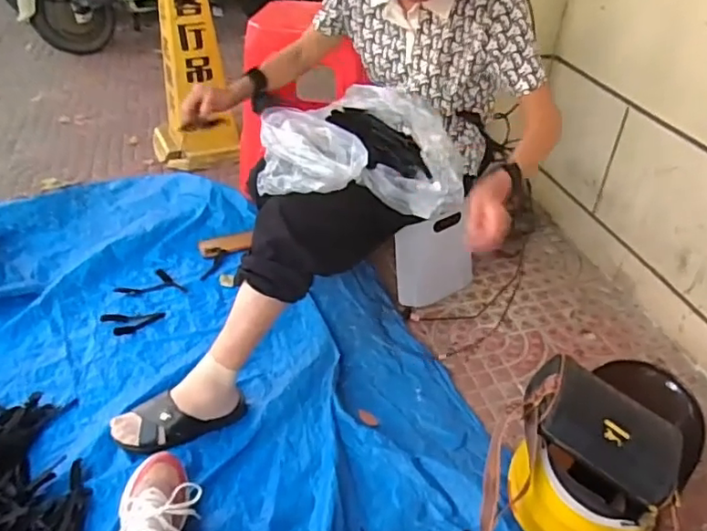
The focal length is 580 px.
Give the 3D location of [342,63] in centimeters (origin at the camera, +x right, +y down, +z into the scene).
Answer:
(-2.8, -54.5, 157.9)

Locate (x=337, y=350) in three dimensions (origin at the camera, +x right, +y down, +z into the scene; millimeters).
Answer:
(-32, 182, 1252)

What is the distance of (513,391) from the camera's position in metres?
1.160

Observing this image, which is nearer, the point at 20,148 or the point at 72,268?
the point at 72,268

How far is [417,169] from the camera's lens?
44.28 inches

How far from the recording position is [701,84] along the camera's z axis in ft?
3.722

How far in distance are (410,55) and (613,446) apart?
2.569 feet

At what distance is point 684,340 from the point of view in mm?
1244

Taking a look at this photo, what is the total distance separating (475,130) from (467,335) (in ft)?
1.479

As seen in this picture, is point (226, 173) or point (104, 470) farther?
point (226, 173)

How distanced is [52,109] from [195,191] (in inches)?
41.98

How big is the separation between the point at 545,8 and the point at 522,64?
0.713 meters

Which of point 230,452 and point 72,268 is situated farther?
point 72,268

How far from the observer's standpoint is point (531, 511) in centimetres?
83.0

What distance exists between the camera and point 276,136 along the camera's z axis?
1.041 m

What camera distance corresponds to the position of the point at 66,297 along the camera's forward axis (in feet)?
4.530

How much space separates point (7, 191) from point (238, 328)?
3.955 feet

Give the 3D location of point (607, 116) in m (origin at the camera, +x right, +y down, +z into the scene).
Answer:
(0.624, -0.367, 1.409)

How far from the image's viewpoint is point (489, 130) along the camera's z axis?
1345 mm

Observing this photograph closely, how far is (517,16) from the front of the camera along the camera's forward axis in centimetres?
97.8

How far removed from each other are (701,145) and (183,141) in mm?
1490

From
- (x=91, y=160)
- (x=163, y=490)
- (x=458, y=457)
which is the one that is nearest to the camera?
(x=163, y=490)

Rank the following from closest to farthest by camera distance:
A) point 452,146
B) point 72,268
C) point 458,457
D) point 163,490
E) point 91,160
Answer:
point 163,490, point 458,457, point 452,146, point 72,268, point 91,160
